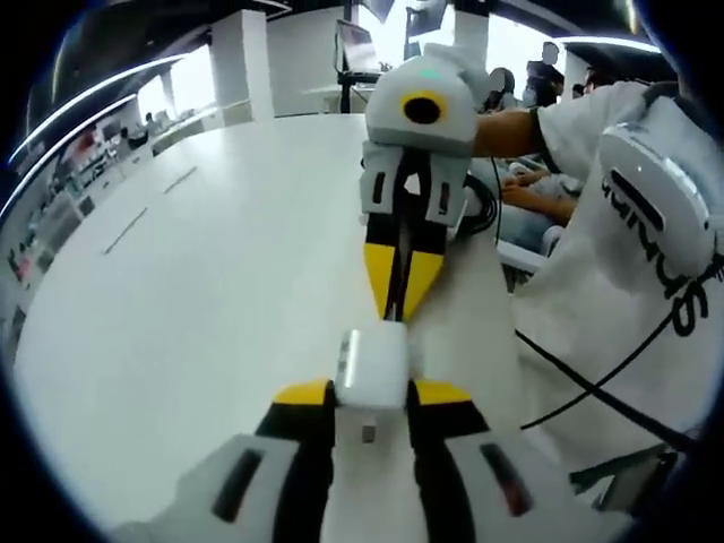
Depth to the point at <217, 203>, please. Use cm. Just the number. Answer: 28.8
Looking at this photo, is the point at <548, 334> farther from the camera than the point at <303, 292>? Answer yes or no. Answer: yes
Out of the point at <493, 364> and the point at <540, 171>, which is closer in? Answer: point at <493, 364>
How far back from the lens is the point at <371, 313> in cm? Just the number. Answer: 17.2
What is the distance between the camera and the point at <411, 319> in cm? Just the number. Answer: 16.8
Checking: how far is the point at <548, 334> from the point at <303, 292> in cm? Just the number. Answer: 30.2
